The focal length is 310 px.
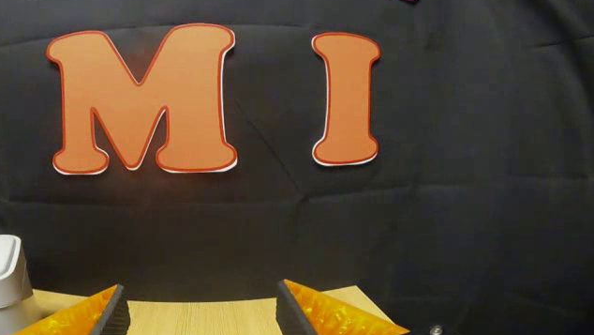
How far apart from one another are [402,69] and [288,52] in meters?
0.264

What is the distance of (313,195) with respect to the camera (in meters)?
0.598

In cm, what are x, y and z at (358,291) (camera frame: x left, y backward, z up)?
(-17.7, -69.4, -34.0)

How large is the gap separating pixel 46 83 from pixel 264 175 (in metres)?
0.463

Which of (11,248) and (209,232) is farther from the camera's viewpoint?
(209,232)

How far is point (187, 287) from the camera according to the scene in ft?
1.903

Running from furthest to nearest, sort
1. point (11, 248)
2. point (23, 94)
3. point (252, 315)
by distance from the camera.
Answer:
point (252, 315) > point (23, 94) > point (11, 248)

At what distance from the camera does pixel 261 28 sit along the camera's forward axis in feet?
1.605

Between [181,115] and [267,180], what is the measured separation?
20.6 centimetres

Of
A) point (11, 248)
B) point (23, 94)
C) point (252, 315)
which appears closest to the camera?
point (11, 248)

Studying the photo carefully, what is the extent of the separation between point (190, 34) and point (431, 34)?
0.555 meters

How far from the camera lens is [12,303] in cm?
21.2

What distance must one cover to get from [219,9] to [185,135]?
0.884 feet

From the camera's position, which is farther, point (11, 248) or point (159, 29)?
point (159, 29)

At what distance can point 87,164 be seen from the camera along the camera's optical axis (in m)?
0.448

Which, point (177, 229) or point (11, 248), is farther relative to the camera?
point (177, 229)

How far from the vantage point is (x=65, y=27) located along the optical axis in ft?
1.247

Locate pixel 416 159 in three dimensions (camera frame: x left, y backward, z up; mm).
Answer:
(-280, -657, 19)

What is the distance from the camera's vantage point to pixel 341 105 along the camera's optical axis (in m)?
0.565

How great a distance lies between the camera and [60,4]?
0.368 m

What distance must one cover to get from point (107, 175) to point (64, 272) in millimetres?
312

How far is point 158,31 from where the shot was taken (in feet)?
1.422

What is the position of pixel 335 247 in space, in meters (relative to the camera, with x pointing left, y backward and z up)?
(-0.096, -0.653, -0.196)
